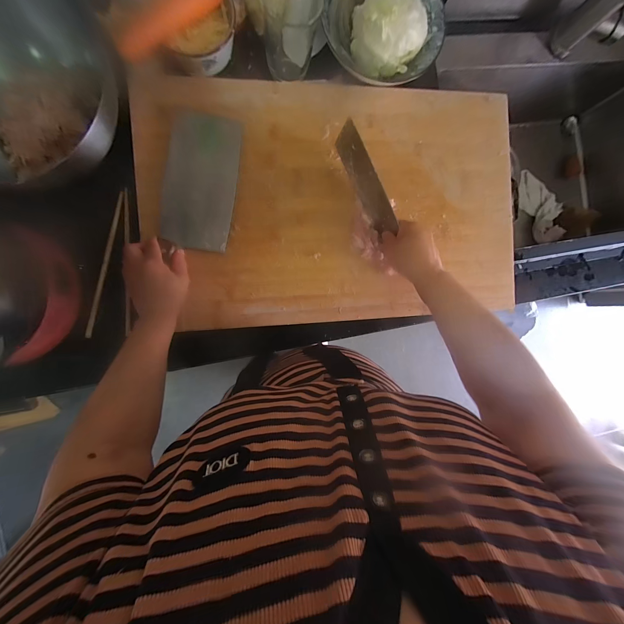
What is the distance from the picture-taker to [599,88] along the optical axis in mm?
672

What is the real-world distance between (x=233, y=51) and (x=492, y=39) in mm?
465

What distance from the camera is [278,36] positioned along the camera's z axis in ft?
1.39

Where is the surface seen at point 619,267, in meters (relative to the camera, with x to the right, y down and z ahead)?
(0.646, -0.094, 0.573)

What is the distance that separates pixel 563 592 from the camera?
5.08 inches

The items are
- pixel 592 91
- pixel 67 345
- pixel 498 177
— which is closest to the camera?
pixel 67 345

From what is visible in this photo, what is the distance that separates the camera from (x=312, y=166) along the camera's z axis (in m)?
0.45

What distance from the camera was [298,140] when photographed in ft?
1.46

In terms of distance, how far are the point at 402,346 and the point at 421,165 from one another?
93.9 centimetres

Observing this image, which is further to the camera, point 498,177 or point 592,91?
point 592,91

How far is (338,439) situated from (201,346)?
1.341 feet

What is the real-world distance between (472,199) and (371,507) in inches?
20.70

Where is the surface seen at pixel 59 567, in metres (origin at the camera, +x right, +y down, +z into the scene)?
(-0.137, 0.139, 0.148)

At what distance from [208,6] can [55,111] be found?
9.90 inches

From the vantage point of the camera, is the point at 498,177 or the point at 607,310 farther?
the point at 607,310

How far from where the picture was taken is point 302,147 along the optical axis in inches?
17.61

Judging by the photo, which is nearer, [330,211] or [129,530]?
[129,530]

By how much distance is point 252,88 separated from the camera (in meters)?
0.43

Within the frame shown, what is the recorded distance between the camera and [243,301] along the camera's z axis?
44.4 centimetres

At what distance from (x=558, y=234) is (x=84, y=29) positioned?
100.2cm

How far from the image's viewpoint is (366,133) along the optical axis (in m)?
0.46

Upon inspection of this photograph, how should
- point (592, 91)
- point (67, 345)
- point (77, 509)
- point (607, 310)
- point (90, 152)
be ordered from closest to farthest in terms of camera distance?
point (77, 509)
point (90, 152)
point (67, 345)
point (592, 91)
point (607, 310)

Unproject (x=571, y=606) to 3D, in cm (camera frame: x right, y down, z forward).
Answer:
(11.9, 13.5, 12.5)
